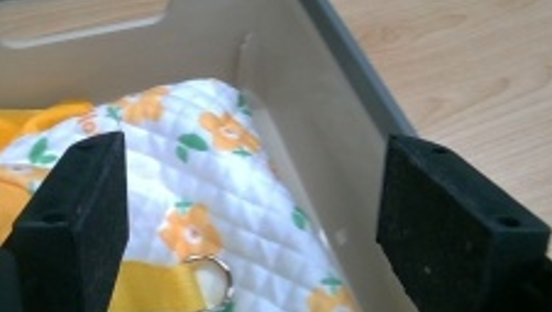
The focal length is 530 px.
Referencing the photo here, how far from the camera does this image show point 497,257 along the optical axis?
7.5 cm

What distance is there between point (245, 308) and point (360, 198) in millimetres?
62

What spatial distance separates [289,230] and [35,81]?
0.143 m

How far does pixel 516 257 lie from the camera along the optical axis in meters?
0.075

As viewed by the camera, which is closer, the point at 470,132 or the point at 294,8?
the point at 294,8

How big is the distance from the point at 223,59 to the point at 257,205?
3.89 inches

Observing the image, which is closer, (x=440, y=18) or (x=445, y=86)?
(x=445, y=86)

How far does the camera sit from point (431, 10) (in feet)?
1.201

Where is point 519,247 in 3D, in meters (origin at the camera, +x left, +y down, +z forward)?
(-0.032, 0.012, 0.075)

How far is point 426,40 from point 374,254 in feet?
0.595

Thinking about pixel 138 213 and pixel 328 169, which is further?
pixel 328 169

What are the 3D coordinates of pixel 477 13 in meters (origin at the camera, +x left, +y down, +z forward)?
(-0.132, -0.095, 0.370)

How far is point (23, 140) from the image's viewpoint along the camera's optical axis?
0.715 feet

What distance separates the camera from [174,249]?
21.6 centimetres

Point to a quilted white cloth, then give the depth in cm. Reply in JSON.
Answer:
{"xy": [260, 264], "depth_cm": 21.0}

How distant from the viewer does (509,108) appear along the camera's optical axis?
32.2cm

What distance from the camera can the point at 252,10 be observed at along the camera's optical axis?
258 millimetres

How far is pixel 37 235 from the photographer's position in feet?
0.221

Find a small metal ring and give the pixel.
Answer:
(211,281)

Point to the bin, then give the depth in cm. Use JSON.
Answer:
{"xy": [321, 8], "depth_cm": 21.8}
